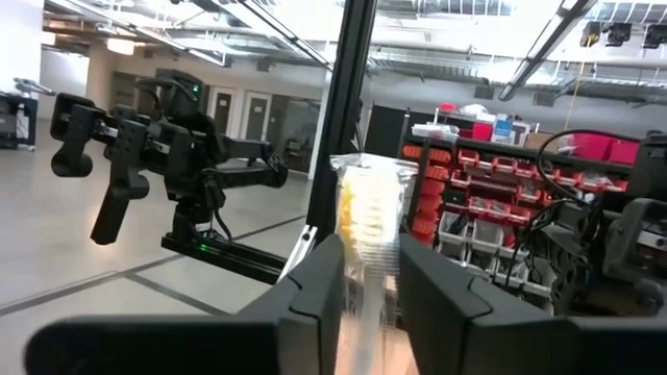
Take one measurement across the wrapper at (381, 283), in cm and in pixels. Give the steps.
True size ~ 6.2 cm
Edges: (373, 156), (386, 352)
Size in pixels = sqrt((386 - 373)**2 + (352 - 156)**2) = 196 px
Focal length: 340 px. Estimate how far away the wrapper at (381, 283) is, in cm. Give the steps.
Depth = focal length * true size / size in pixels = 340 * 6.2 / 196 = 10.8 cm
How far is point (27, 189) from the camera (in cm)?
331.5
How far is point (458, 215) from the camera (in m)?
2.115
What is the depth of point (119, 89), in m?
4.965
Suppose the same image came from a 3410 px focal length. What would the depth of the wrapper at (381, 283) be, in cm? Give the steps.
Depth = focal length * true size / size in pixels = 3410 * 6.2 / 196 = 107.9 cm
